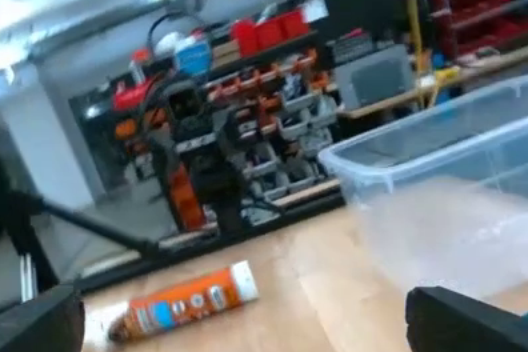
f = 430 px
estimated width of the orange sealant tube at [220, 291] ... 2 in
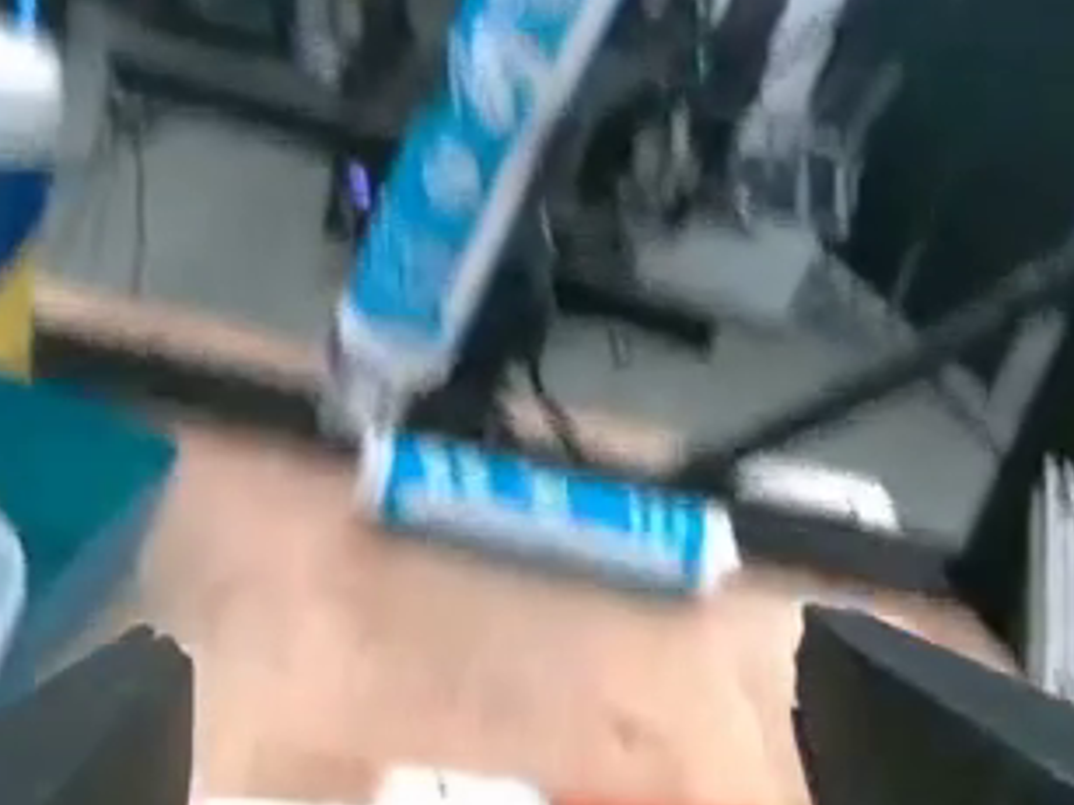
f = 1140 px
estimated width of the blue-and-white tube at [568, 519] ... 2 in
